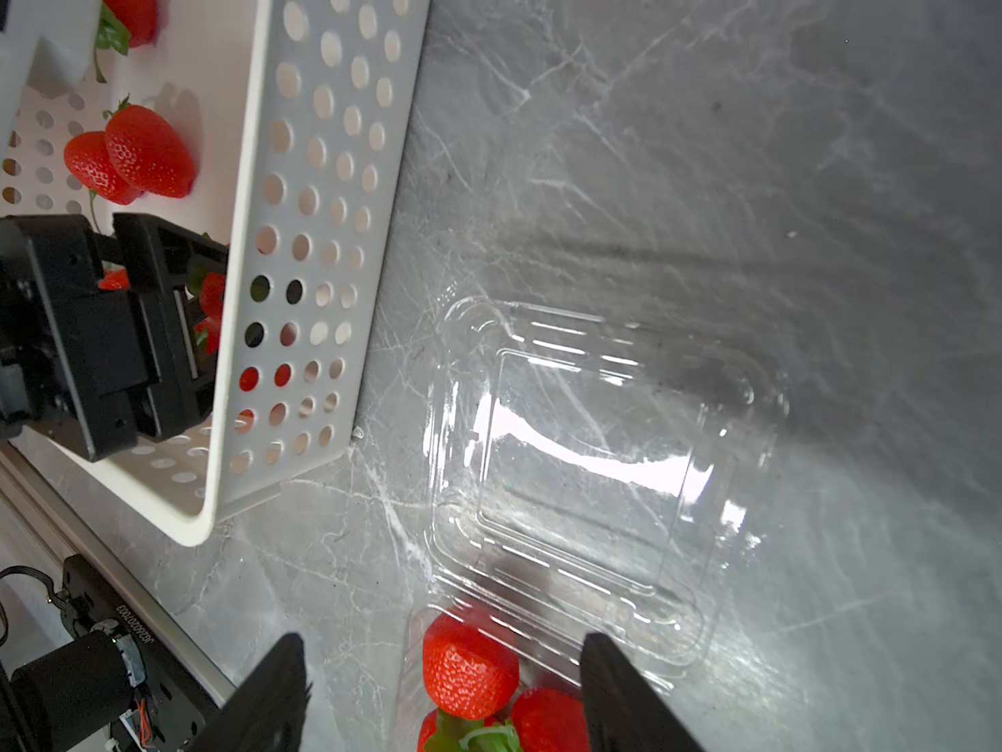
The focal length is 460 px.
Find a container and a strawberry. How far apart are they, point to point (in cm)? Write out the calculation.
Container: at (600, 434), depth ≈ 17.0 cm
Strawberry: at (468, 664), depth ≈ 16.6 cm
Gap in the image plane ≈ 9.2 cm
Depth gap = 17.0 - 16.6 = 0.4 cm
Straight-line distance = √(gap in the image plane² + depth gap²) = √(9.2² + 0.4²) = 9.2 cm
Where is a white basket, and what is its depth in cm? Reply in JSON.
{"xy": [315, 140], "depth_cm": 15.5}
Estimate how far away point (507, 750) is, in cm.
16.9
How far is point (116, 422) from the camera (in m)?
0.151
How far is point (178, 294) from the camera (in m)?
0.162
